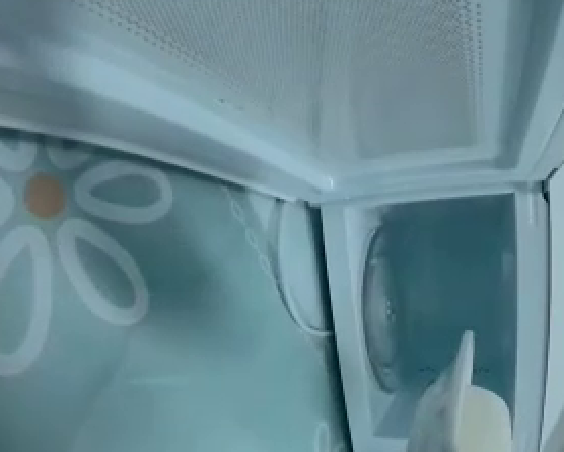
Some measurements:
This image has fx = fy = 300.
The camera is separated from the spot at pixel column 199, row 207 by 25 centimeters.
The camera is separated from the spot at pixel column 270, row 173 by 25 centimeters.
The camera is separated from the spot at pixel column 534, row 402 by 20 centimeters.
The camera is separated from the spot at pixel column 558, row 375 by 67 centimeters.
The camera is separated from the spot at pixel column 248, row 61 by 15 centimeters.
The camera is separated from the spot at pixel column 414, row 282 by 51 centimeters.
